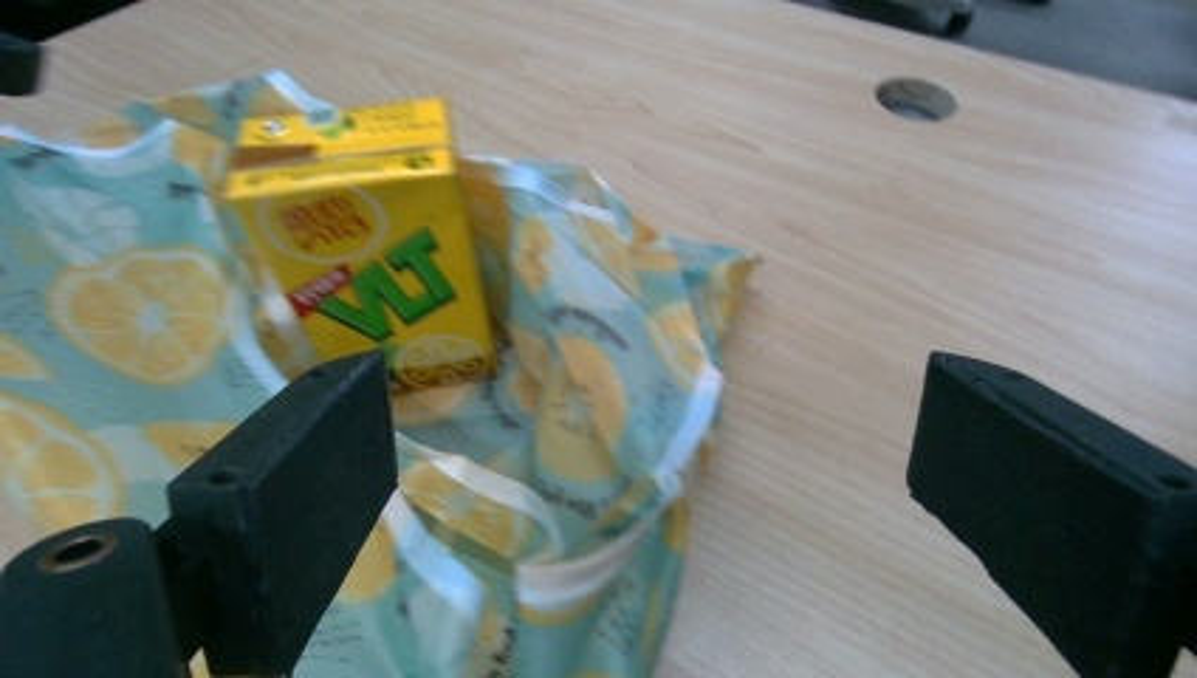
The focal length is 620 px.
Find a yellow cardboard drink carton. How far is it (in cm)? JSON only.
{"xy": [343, 190], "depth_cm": 18.0}
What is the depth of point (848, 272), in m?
0.295
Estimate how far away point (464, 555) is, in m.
0.204
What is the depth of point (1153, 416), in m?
0.245
